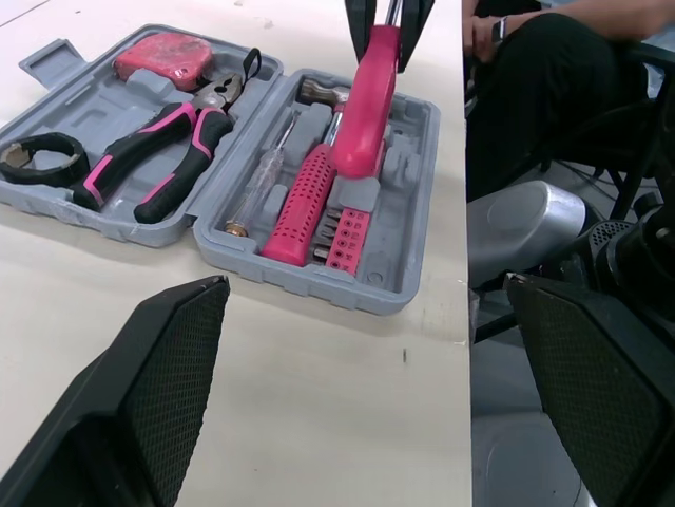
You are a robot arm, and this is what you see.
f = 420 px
Input: Which of these two is further from the camera: the spot at (252, 45), the tool case at (424, 202)?
Output: The spot at (252, 45)
Input: Say the depth of the spot at (190, 334). Roughly is fine.
Output: About 77 mm
Input: Give me the depth of the spot at (107, 260). Roughly is fine.
Output: About 214 mm
Input: Tell me how far into the scene the spot at (616, 316) sits, measured from the camera. Roughly is fine.
Output: About 69 mm
Input: Distance of the spot at (71, 302) from the lens? Roughly is fine.
Output: About 196 mm
Input: Checking: how far is the tool case at (424, 202) from the spot at (107, 260)? Roughly is fine.
Output: About 181 mm
Input: How far would I have to move to get from the spot at (351, 267) to the spot at (71, 302) in a straight line? Roughly is fine.
Output: About 137 mm
